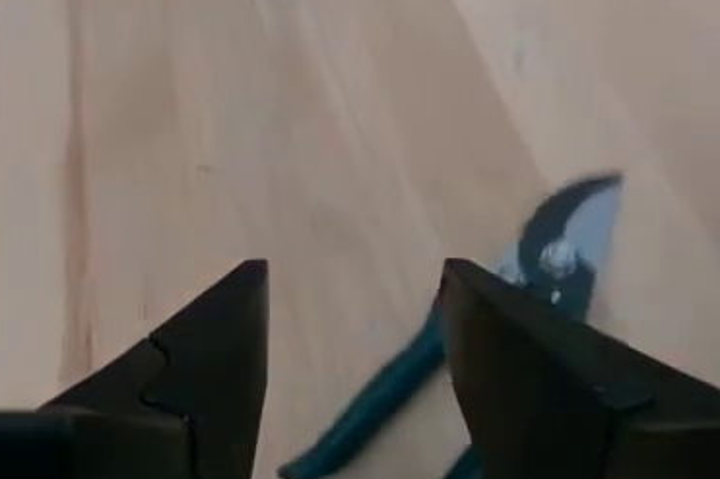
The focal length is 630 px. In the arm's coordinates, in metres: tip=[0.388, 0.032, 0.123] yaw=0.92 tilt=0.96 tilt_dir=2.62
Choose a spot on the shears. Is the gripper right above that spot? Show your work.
Shears: pixel (559, 262)
Spot straight below the gripper: (388, 426)
Gap right in the picture ≈ 0.066 m
Gap up in the picture ≈ 0.052 m
Picture right, in the arm's axes = (cos(yaw), sin(yaw)) = (cos(0.92), sin(0.92)) = (0.606, 0.796)
Picture up, in the arm's axes = (-sin(yaw), cos(yaw)) = (-0.796, 0.606)
Move = gap right × picture right + gap up × picture up = 0.066 × (0.606, 0.796) + 0.052 × (-0.796, 0.606) = (-0.001, 0.084) m
Goal = tip + move = (0.388, 0.032) + (-0.001, 0.084) = (0.387, 0.116) m
Distance to move = √((-0.001)² + 0.084²) = 0.084 m
Lined up (within 0.02 m)? 0.084 ≥ 0.02, so no
